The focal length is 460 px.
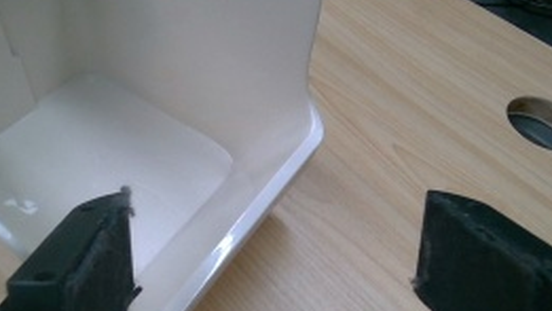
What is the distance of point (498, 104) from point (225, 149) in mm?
189

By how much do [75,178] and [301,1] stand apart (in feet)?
0.47

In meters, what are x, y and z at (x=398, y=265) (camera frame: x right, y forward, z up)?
(0.060, 0.230, -0.055)

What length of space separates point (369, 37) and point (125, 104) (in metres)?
0.18

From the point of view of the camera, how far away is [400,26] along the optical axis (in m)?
0.36

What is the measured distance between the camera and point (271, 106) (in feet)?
0.73

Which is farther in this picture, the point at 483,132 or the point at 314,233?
the point at 483,132

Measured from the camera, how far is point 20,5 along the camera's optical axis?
0.721 feet

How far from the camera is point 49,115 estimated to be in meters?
0.25

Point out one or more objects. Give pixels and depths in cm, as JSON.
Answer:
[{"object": "tray", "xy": [106, 125], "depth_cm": 25.6}]

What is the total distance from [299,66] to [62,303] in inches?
6.15

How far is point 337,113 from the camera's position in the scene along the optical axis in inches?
11.54

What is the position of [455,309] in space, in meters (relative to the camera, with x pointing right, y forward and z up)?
(0.034, 0.088, -0.029)

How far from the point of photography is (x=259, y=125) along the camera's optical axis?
235 millimetres

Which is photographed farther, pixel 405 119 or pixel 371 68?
pixel 371 68

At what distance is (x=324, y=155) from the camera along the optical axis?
269 millimetres

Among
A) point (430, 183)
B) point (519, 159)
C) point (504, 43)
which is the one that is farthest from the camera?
point (504, 43)

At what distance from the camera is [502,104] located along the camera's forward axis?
12.72 inches
